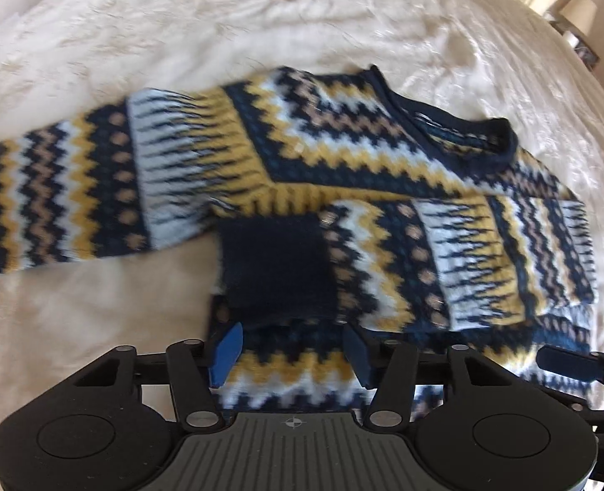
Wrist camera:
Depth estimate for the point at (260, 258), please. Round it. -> roughly 18 centimetres
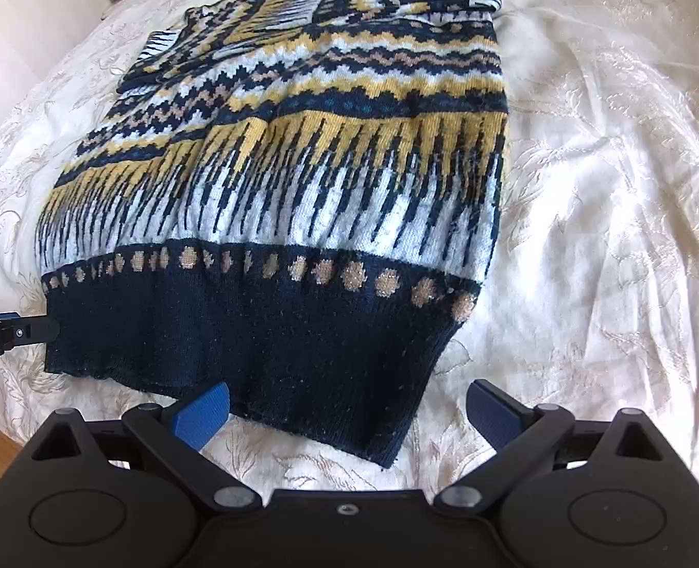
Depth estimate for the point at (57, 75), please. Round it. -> roughly 50 centimetres
